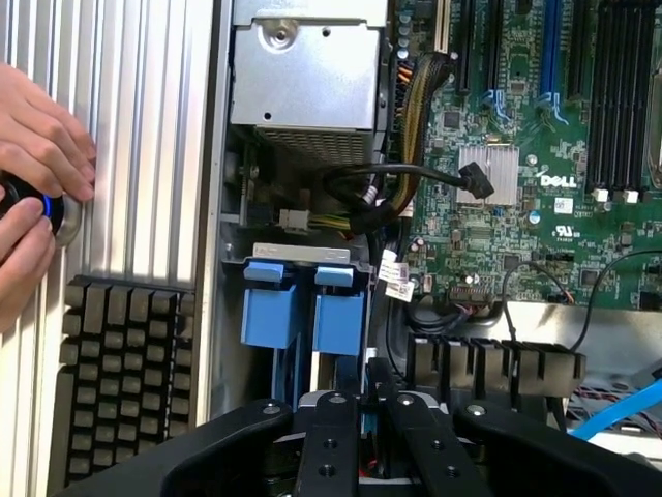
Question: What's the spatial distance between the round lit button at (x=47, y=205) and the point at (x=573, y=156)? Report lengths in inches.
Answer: 16.5 inches

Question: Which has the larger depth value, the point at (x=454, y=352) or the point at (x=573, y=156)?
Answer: the point at (x=573, y=156)

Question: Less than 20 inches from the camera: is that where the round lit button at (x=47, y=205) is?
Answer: yep

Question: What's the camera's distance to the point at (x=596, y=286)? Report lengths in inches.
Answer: 11.3 inches

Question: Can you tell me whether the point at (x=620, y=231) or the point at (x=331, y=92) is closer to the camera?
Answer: the point at (x=331, y=92)

